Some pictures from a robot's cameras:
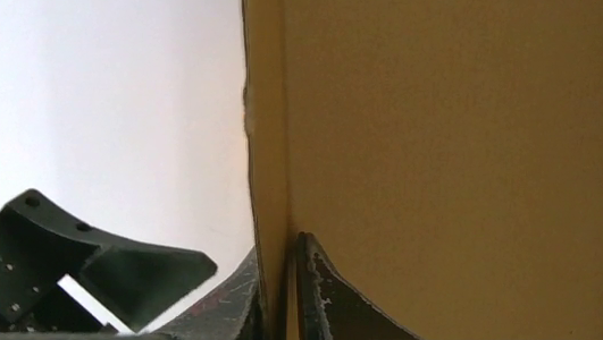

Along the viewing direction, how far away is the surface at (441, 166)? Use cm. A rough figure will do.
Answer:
about 19 cm
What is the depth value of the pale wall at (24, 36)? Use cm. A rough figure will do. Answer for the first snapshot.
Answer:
about 65 cm
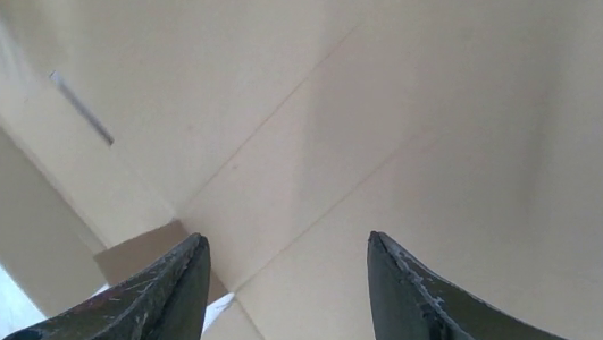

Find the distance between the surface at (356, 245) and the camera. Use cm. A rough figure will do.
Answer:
about 25 cm
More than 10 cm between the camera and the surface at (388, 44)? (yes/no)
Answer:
yes
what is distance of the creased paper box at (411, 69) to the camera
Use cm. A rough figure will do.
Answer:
about 23 cm
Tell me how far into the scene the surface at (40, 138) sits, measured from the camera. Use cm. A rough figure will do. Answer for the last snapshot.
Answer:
about 40 cm
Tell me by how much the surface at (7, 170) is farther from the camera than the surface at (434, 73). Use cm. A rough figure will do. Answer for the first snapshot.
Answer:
about 49 cm
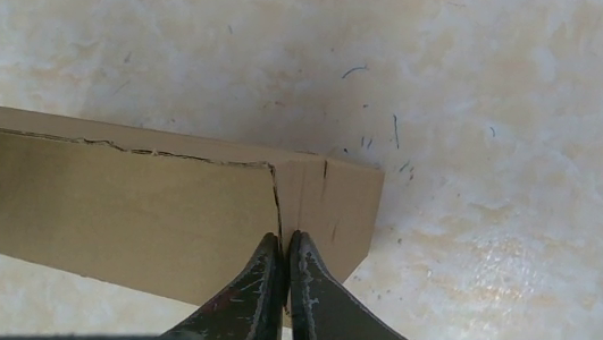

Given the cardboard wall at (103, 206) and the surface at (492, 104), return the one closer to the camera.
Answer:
the cardboard wall at (103, 206)
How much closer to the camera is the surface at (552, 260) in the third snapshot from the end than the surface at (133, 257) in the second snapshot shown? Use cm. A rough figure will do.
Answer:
10 cm
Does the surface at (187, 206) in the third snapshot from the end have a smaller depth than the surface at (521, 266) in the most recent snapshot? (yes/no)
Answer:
no
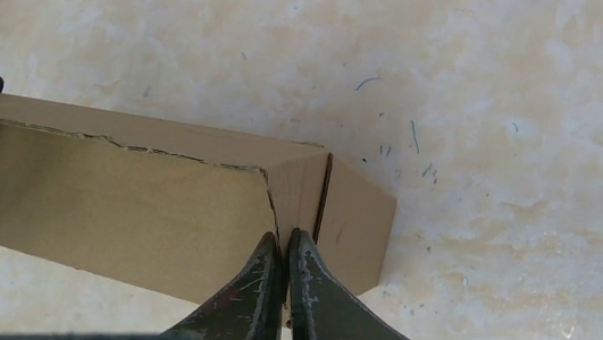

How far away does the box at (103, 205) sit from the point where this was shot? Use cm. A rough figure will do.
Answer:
about 19 cm
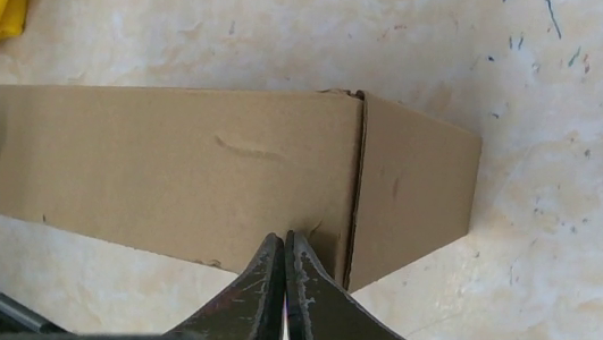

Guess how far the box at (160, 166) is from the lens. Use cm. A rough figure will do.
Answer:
about 17 cm
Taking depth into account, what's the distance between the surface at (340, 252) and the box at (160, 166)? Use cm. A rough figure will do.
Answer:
about 7 cm
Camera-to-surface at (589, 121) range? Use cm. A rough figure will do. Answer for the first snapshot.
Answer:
about 20 cm
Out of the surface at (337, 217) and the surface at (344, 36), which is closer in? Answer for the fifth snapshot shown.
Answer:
the surface at (337, 217)
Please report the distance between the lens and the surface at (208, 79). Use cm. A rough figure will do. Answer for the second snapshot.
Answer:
about 30 cm
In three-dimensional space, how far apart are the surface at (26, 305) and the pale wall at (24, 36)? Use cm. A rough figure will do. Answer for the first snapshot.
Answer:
about 53 cm
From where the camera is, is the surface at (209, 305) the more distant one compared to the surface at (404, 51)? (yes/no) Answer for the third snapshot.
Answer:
no
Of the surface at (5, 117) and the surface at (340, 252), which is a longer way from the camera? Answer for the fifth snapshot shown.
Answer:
the surface at (5, 117)
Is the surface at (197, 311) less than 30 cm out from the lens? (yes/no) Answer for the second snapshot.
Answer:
yes
